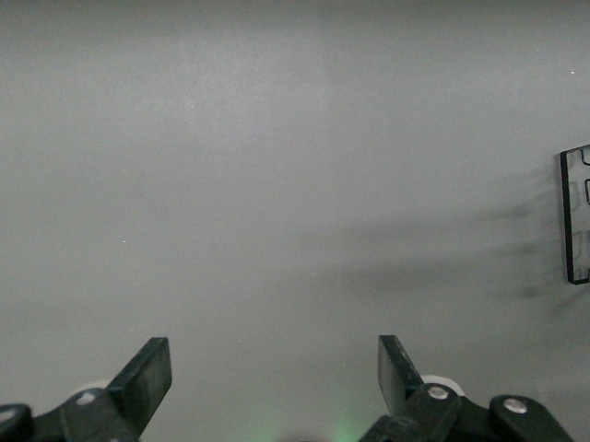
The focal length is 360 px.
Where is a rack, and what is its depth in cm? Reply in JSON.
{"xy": [575, 215], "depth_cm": 58.0}
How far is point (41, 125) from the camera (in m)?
0.56
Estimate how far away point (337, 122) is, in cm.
55.4
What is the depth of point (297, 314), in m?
0.62
